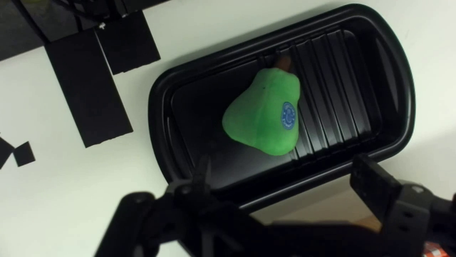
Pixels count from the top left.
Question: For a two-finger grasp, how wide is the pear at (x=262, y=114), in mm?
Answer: ~75 mm

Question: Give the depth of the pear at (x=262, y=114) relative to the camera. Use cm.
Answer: ~21.1 cm

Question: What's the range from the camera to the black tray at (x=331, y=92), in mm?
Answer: ~272 mm

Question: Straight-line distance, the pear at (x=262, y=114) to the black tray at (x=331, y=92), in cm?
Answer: ~10.4 cm

